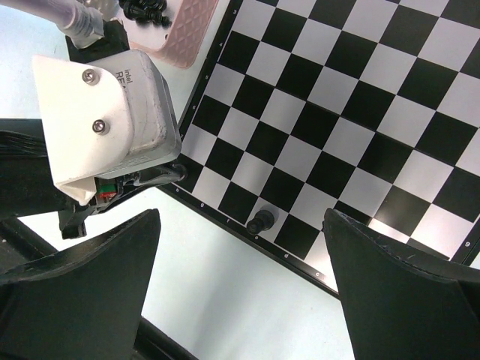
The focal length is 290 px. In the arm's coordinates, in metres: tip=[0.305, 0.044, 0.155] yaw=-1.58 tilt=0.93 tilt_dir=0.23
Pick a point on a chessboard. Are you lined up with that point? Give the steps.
Chessboard: at (335, 104)
Where the gripper would land if lowered vertically: (284, 200)
Error right in the image ≈ 0.045 m
Error up in the image ≈ 0.081 m
Image right, in the arm's axes = (cos(yaw), sin(yaw)) = (cos(-1.58), sin(-1.58)) = (-0.009, -1.000)
Image up, in the arm's axes = (-sin(yaw), cos(yaw)) = (1.000, -0.009)
Move = error right × image right + error up × image up = 0.045 × (-0.009, -1.000) + 0.081 × (1.000, -0.009) = (0.081, -0.046) m
Goal = tip + move = (0.305, 0.044) + (0.081, -0.046) = (0.386, -0.002) m
Distance to move = √(0.081² + (-0.046)²) = 0.093 m
Lined up (within 0.02 m)? 0.093 ≥ 0.02, so no
